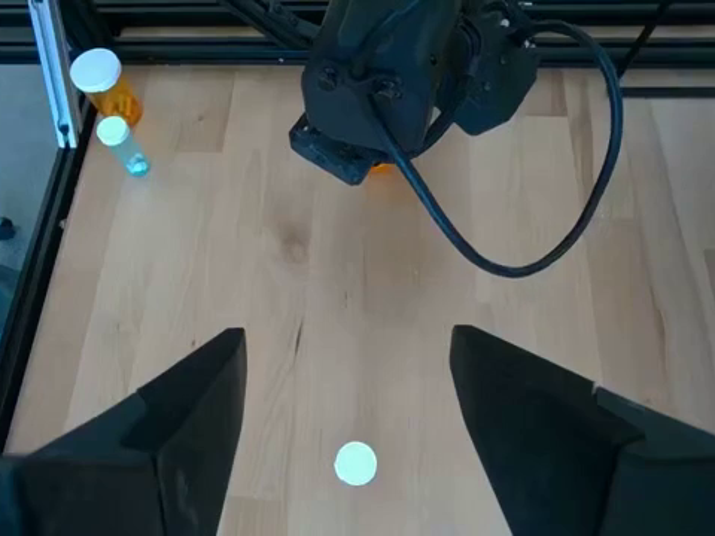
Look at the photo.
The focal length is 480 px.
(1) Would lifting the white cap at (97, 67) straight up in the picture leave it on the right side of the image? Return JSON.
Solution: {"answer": "no"}
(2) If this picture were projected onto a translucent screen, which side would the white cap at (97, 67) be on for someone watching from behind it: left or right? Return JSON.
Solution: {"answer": "right"}
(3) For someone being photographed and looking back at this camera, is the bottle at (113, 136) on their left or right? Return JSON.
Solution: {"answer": "right"}
